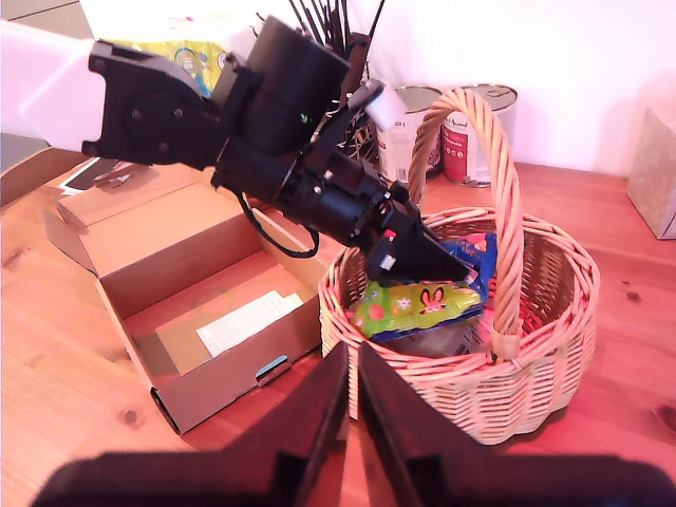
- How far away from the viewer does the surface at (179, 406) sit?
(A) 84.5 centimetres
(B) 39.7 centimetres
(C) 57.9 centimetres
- B
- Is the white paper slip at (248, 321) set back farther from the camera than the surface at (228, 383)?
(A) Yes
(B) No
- A
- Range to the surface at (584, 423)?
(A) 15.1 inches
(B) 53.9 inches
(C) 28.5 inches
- A
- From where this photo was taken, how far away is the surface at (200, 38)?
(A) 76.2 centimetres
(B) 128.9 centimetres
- A
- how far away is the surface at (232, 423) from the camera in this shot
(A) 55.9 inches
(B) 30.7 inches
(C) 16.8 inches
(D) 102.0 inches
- C
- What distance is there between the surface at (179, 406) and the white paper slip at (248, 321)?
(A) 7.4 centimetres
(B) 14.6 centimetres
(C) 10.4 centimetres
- B
